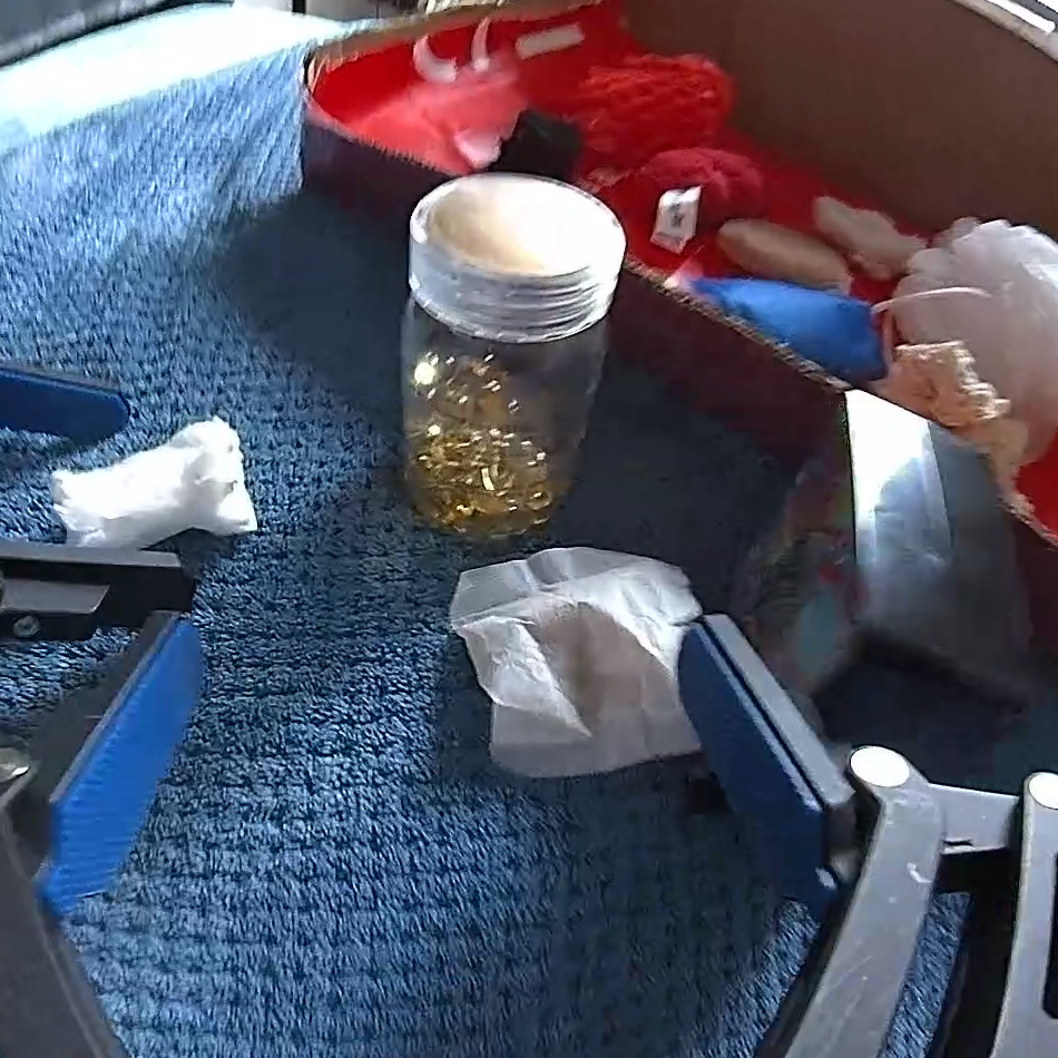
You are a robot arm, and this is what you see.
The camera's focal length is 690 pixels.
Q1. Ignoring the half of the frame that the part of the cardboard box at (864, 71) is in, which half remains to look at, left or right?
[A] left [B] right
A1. A

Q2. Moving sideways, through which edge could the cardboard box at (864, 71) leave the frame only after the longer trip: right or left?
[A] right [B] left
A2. B

